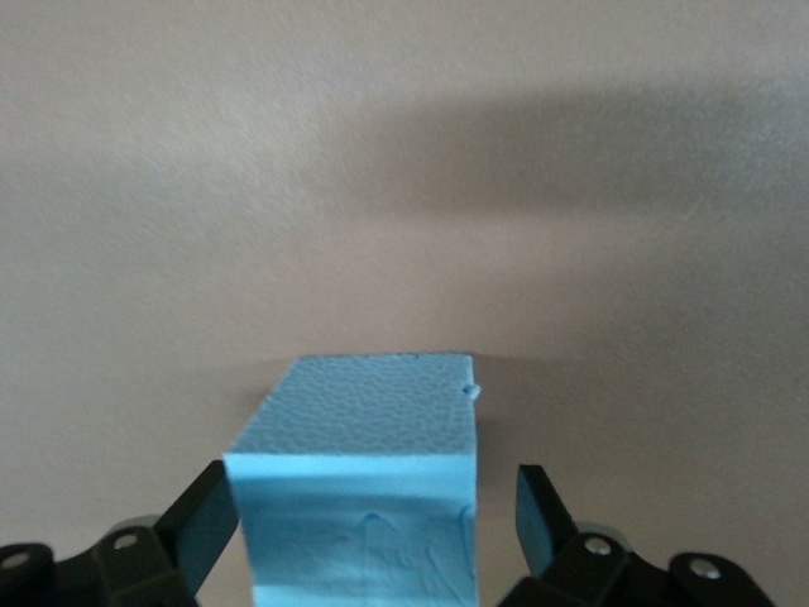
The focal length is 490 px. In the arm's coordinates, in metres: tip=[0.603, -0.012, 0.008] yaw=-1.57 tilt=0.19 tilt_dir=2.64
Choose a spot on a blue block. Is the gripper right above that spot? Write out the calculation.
Blue block: pixel (360, 487)
Spot straight below the gripper: (381, 481)
Offset right in the image ~ 0.006 m, ignoring height (the point only appears left of the landing spot because of the viewpoint)
Offset up in the image ~ 0.038 m
Image right, in the arm's axes = (cos(yaw), sin(yaw)) = (cos(-1.57), sin(-1.57)) = (0.001, -1.000)
Image up, in the arm's axes = (-sin(yaw), cos(yaw)) = (1.000, 0.001)
Move = offset right * image right + offset up * image up = 0.006 * (0.001, -1.000) + 0.038 * (1.000, 0.001) = (0.038, -0.006) m
New position = tip + move = (0.603, -0.012) + (0.038, -0.006) = (0.641, -0.018) m
Distance to move = sqrt(0.038**2 + (-0.006)**2) = 0.038 m
Lined up (within 0.02 m)? 0.038 >= 0.02, so no
